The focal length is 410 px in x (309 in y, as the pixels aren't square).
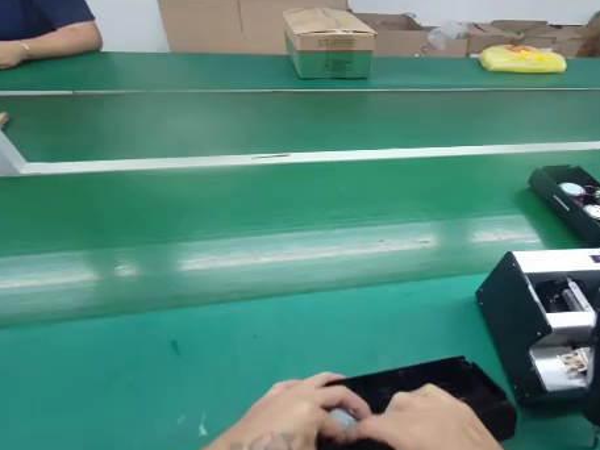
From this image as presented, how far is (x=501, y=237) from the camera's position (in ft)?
2.162

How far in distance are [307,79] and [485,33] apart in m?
2.405

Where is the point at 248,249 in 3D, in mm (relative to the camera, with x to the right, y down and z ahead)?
(-74, 49, 670)

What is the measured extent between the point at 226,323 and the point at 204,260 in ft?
0.480

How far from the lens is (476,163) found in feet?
2.523

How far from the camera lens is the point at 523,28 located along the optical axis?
9.717ft

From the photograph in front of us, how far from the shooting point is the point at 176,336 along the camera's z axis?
0.544 m

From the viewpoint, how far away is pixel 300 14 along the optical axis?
47.83 inches

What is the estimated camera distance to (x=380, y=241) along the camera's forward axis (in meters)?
0.661

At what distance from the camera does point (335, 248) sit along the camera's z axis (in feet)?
2.146

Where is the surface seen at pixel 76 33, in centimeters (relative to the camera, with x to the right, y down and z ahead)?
(-63.7, -74.4, 132.9)

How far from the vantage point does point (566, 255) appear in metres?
0.427

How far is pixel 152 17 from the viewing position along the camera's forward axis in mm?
2276

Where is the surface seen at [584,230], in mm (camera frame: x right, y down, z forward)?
(503, 13, 657)

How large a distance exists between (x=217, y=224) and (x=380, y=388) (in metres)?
0.419

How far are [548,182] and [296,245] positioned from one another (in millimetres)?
513
